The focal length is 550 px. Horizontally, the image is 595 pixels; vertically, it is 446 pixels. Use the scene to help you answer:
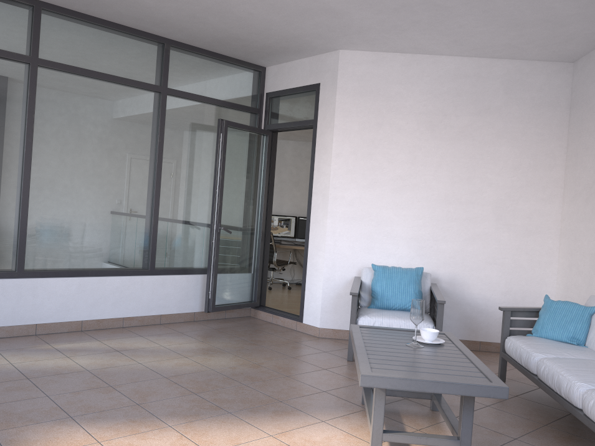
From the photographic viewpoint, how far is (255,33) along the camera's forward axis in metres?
5.23

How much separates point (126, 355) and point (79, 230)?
1.38 metres

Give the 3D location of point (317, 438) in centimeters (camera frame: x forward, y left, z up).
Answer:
(305, -11, -119)

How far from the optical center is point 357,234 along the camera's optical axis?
5.54 metres

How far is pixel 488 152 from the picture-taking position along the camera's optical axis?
17.9ft

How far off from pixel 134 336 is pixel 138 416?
6.47 ft

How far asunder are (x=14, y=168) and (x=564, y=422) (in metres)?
4.66

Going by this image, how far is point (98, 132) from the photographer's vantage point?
519 centimetres

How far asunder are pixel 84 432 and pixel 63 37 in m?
3.55

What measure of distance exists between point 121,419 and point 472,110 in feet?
13.8

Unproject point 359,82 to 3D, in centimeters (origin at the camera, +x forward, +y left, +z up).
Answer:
(552, -62, 141)

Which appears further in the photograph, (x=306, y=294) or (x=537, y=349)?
(x=306, y=294)

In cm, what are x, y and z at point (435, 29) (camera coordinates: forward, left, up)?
(475, -119, 167)

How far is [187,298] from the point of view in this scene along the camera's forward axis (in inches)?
231

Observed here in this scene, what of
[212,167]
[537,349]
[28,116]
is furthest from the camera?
[212,167]

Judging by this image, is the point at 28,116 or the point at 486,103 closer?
the point at 28,116

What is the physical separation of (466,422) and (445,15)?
313cm

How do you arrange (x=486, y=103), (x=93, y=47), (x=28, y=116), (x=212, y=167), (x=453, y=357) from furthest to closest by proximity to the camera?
1. (x=212, y=167)
2. (x=486, y=103)
3. (x=93, y=47)
4. (x=28, y=116)
5. (x=453, y=357)

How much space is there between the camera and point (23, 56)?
15.4 feet

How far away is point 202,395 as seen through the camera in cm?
361

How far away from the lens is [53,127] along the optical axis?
4.92 m

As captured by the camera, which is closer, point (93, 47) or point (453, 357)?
point (453, 357)

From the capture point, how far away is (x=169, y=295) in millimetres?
5715
